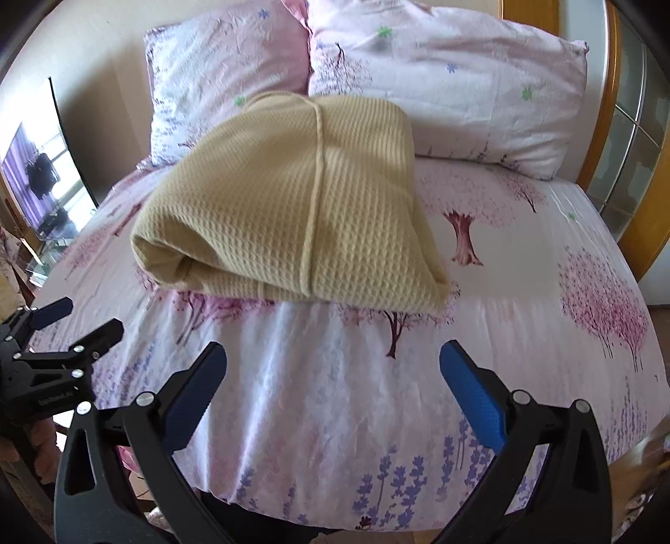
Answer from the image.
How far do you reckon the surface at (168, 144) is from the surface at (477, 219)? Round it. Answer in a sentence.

The distance of the surface at (168, 144) from the surface at (477, 219) is about 63 centimetres.

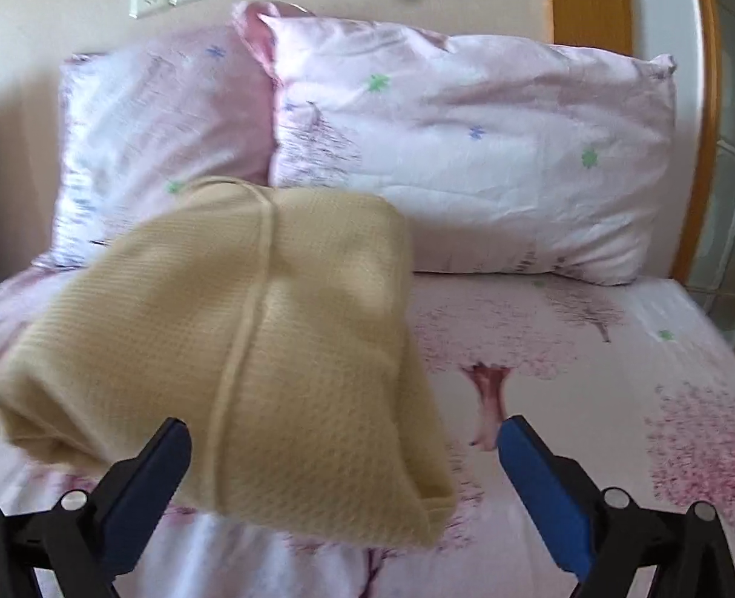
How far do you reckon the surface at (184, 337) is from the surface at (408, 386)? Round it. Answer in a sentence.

The distance of the surface at (184, 337) from the surface at (408, 386) is about 12 centimetres.

